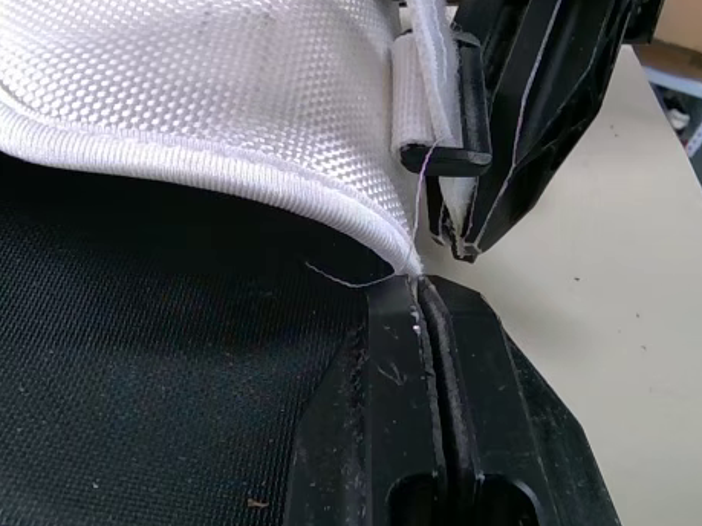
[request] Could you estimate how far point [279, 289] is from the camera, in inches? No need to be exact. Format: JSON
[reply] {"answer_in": 4}
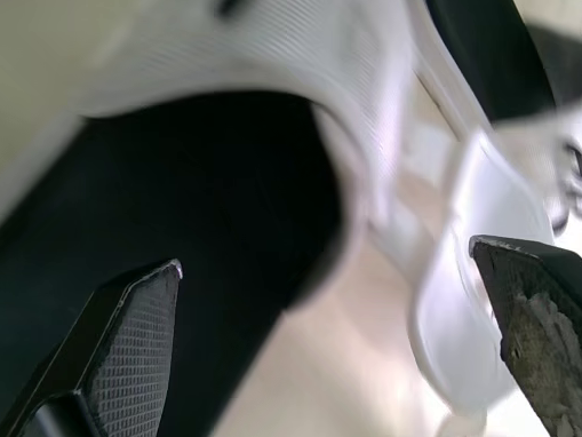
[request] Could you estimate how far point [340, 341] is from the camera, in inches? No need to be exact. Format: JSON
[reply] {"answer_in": 8}
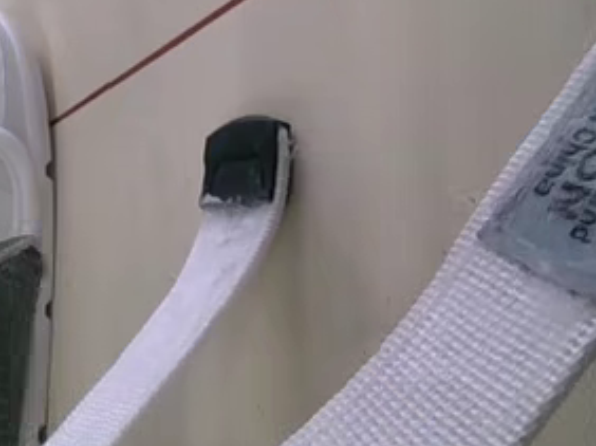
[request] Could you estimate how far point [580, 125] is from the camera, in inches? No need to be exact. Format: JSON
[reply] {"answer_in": 4}
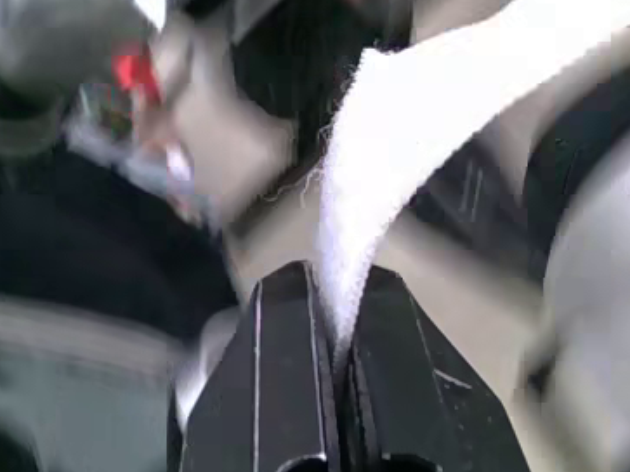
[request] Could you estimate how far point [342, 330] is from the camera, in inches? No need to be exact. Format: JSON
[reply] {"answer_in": 3}
